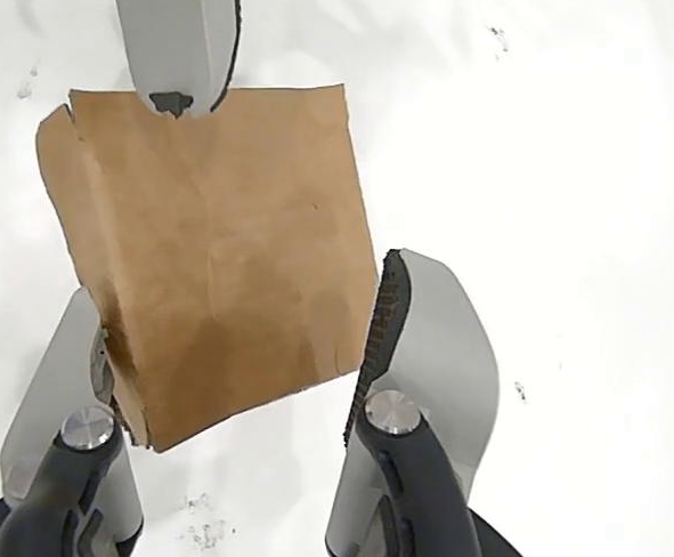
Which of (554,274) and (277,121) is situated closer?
(277,121)

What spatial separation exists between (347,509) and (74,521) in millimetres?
40

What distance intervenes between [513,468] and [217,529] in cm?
15.1

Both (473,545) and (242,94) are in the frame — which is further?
(242,94)

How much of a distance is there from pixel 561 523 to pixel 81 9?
1.092 feet

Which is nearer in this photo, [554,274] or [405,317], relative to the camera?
[405,317]

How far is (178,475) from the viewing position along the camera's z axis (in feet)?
0.713

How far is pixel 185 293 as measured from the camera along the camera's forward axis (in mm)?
123

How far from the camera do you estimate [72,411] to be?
87 mm

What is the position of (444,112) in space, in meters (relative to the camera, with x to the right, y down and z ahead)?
(0.046, -0.077, 0.271)

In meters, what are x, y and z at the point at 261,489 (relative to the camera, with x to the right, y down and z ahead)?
(-0.036, 0.092, 0.232)

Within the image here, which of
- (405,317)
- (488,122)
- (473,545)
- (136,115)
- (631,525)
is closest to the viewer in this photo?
(473,545)

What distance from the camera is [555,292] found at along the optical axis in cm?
29.6

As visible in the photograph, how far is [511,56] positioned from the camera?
0.288 meters

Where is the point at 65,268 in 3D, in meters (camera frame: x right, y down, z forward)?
(-0.108, -0.002, 0.201)

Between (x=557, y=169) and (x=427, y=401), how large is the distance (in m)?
0.241

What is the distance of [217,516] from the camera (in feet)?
0.734

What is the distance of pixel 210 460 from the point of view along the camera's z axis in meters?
0.223

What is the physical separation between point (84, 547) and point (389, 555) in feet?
0.133

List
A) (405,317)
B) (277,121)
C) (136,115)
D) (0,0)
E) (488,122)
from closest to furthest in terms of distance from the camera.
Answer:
(405,317) → (136,115) → (277,121) → (0,0) → (488,122)

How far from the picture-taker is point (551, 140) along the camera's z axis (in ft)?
0.973

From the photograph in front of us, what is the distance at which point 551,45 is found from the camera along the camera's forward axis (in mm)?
298

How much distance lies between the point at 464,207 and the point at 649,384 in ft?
0.504
